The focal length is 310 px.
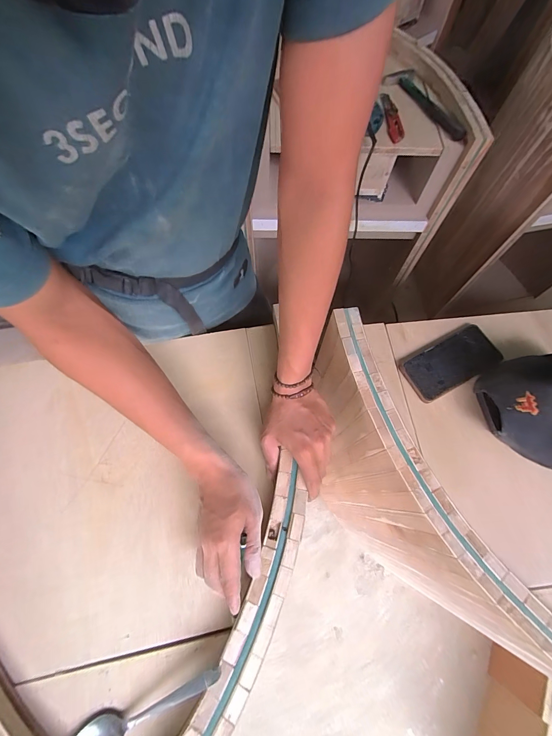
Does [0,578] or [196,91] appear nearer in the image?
[196,91]

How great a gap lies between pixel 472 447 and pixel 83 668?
0.592 m

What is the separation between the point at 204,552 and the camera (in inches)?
13.93

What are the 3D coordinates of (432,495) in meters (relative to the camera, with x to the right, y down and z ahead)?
(0.209, 0.171, 0.415)

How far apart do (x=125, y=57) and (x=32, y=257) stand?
16.3 cm

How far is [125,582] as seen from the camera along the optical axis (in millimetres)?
406

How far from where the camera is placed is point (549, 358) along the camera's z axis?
0.477m

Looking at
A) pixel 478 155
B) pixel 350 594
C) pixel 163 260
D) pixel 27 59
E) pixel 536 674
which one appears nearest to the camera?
pixel 27 59

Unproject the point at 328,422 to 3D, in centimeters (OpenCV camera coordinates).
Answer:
(7.2, 7.4, 42.7)

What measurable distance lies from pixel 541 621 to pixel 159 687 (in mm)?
452

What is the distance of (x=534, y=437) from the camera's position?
41.1cm

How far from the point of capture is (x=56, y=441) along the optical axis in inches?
18.42

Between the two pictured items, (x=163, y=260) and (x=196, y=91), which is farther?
(x=163, y=260)

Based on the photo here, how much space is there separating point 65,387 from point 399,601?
4.271ft

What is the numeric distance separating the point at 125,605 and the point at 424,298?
1606 mm

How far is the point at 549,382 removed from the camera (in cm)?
40.7

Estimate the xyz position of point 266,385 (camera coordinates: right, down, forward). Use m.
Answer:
(-0.015, 0.029, 0.514)

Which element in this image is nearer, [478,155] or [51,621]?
[51,621]

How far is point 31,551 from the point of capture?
0.417 metres

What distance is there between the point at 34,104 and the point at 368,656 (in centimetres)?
154.8

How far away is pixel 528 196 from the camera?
1.034m

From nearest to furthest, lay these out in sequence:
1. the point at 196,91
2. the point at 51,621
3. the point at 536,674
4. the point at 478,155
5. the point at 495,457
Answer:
1. the point at 196,91
2. the point at 51,621
3. the point at 495,457
4. the point at 478,155
5. the point at 536,674

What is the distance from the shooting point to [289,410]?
415 millimetres
